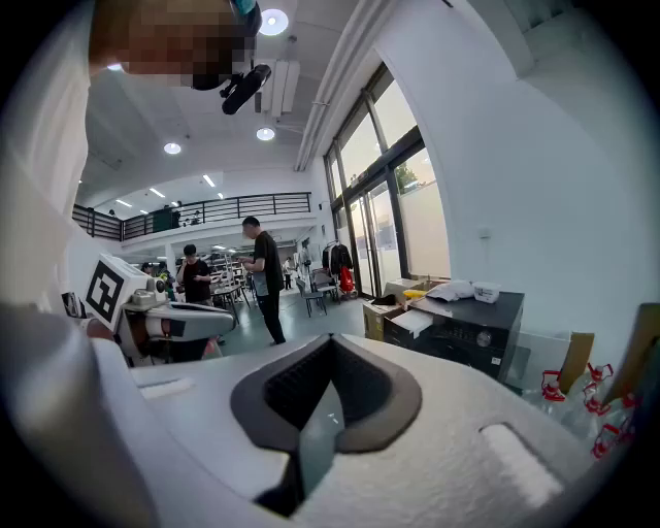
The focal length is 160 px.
The point at (327, 196) and the point at (282, 153): distance? (in m)
2.43 m.
Is the point at (282, 153) less than 9.6 m out from the lens? (Y/N)
Y.
Tell me the distance from the viewpoint to the point at (249, 172). (in m)
4.76 m.
Say the depth of the point at (350, 268). (in m)
3.73 m.
What's the camera depth reading for the point at (384, 208)? (in m)
2.60 m.
Figure out whether the point at (354, 240) or the point at (327, 196) is nearer the camera.
The point at (354, 240).
How far are the point at (230, 129) and the point at (384, 208) from each other? (in m)
5.41 m.
